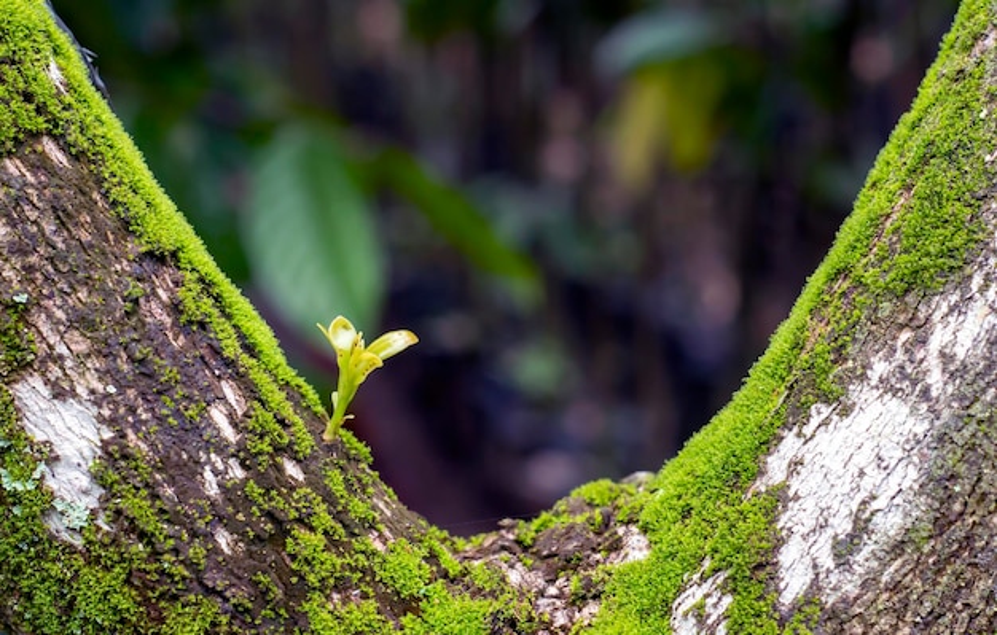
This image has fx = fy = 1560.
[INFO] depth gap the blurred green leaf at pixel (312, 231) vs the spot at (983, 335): 419 mm
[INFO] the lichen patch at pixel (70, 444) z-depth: 421 mm
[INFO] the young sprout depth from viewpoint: 455 mm
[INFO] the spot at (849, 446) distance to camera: 427 mm
